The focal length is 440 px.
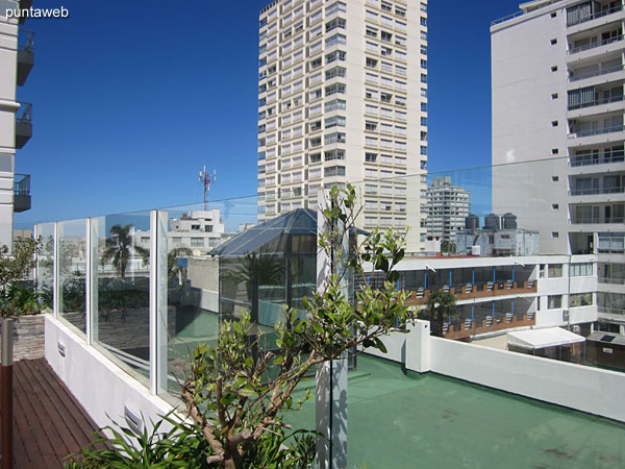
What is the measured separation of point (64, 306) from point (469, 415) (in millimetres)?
5776

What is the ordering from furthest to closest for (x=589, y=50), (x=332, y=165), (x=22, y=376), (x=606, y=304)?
(x=332, y=165)
(x=589, y=50)
(x=22, y=376)
(x=606, y=304)

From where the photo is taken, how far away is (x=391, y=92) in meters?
42.1

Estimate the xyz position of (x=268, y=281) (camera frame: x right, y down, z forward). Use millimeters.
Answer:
(-270, 289, 2707)

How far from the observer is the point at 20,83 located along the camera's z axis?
1360 centimetres

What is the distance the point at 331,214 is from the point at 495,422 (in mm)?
1222

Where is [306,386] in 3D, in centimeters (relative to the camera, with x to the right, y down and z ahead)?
(-3, 87, 254)

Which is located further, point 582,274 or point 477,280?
point 477,280

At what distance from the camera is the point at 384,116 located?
41562 millimetres

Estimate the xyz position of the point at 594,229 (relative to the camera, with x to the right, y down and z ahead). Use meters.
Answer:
(1.12, -0.02, 1.75)

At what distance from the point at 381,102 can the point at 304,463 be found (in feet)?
137

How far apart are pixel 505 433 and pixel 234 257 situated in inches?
70.4

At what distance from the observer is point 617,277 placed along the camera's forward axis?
1655 mm

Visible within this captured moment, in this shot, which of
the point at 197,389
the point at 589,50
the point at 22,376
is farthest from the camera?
the point at 589,50

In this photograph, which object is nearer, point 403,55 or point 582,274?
point 582,274

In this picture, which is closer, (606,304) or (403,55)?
(606,304)

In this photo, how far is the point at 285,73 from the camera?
44531 mm

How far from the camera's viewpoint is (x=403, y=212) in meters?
2.22

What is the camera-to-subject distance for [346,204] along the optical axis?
2.28m

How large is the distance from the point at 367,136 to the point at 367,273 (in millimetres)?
39374

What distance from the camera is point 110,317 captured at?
4566 millimetres

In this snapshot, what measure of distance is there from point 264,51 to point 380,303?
49.9m

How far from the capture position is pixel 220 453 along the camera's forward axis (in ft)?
6.43
